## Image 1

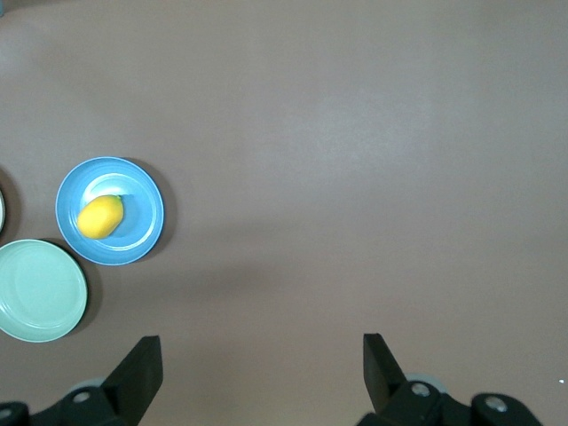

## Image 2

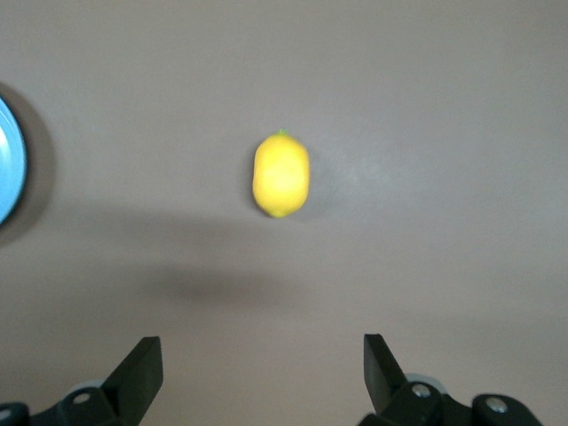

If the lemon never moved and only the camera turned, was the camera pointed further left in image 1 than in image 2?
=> No.
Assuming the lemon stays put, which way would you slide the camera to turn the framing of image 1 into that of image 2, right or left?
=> Left.
